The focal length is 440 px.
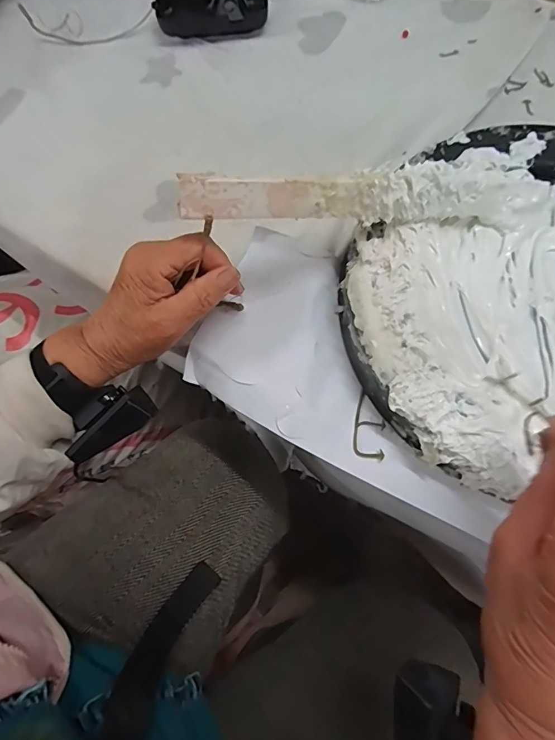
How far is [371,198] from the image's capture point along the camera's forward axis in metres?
0.28

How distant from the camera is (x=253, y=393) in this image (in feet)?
1.06

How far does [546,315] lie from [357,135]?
0.23m

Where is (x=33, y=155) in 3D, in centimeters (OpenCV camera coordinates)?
(-22.4, -19.7, 40.2)

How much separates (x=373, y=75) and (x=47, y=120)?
12.25 inches

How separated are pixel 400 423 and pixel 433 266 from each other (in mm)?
114

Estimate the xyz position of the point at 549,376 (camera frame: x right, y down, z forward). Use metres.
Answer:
(0.179, 0.004, 0.288)

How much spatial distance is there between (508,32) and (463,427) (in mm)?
411

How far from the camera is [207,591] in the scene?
0.41 m

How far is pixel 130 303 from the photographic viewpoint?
0.29 m

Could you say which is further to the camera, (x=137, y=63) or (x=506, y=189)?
(x=137, y=63)

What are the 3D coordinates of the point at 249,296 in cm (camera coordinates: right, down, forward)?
(-2.2, -5.9, 34.9)

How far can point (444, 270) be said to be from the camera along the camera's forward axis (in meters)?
0.31

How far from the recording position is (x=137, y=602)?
0.38 metres

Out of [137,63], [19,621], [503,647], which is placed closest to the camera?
[503,647]

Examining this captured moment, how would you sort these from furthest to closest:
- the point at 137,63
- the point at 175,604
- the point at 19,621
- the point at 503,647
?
1. the point at 137,63
2. the point at 175,604
3. the point at 19,621
4. the point at 503,647

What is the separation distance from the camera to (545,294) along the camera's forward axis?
30.9 centimetres

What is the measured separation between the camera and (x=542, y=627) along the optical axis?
166 millimetres

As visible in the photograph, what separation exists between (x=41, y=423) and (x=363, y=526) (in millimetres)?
855

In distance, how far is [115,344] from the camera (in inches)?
11.88

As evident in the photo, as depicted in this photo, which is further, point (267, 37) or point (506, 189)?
point (267, 37)

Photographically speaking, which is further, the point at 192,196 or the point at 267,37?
the point at 267,37

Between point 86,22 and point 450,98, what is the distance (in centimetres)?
37.9
